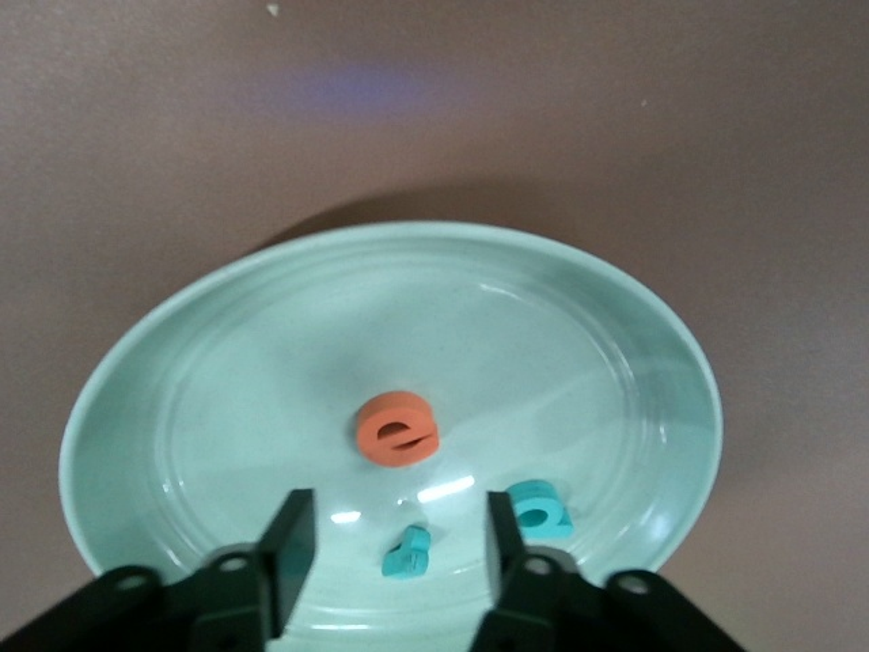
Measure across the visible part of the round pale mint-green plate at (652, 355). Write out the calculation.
Physical span ≈ 18.6 cm
Opposite edges: (64, 436), (723, 436)
Span in pixels = 723 − 64 = 659 px
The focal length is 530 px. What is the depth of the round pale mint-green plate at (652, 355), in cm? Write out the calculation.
Distance = focal length × physical span ÷ span in pixels = 530 × 18.6 ÷ 659 = 15.0 cm
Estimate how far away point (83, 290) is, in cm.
14.0
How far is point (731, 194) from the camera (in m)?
0.143
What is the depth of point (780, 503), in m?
0.222
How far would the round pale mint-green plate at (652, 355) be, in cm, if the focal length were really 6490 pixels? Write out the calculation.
Distance = focal length × physical span ÷ span in pixels = 6490 × 18.6 ÷ 659 = 183.2 cm
